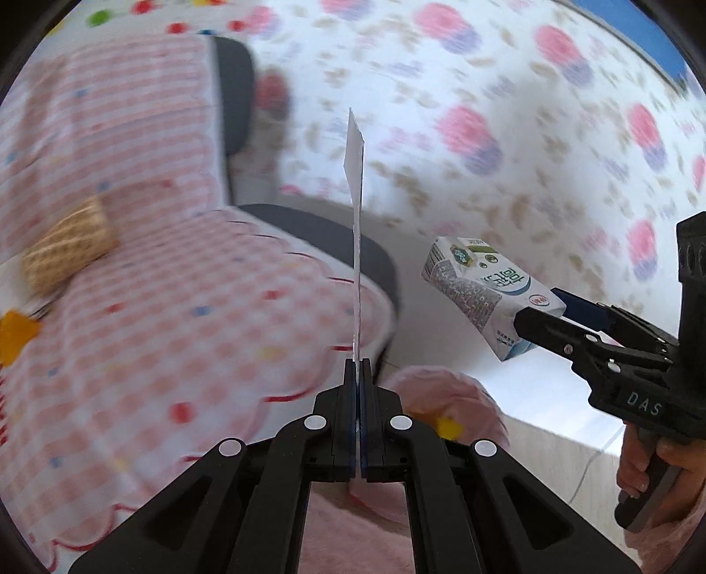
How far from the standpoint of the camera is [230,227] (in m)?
0.370

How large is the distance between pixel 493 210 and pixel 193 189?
0.580m

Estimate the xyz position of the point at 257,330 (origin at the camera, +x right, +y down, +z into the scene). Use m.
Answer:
(-0.085, 0.026, 0.224)

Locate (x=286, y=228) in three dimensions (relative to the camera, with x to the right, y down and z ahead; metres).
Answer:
(-0.102, -0.107, 0.384)

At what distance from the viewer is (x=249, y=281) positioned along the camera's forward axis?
27.5 centimetres

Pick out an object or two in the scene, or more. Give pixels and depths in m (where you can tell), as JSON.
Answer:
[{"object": "pink checked cloth", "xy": [155, 318], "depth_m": 0.200}, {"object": "flat red paper envelope", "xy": [355, 230]}, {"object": "woven basket", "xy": [66, 245]}, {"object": "orange scrap", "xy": [16, 336]}]

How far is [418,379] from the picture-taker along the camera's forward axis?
0.482 m

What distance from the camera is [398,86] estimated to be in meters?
0.438

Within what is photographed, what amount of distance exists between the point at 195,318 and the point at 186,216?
0.873 ft

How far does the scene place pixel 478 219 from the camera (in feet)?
1.714

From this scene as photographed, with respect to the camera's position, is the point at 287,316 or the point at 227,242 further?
the point at 227,242

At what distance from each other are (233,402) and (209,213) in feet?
1.186

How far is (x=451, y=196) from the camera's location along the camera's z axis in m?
0.524

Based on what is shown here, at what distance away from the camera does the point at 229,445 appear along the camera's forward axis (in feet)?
0.207

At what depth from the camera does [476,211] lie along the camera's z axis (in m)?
0.515

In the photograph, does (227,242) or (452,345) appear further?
(452,345)

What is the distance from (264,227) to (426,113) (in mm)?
401
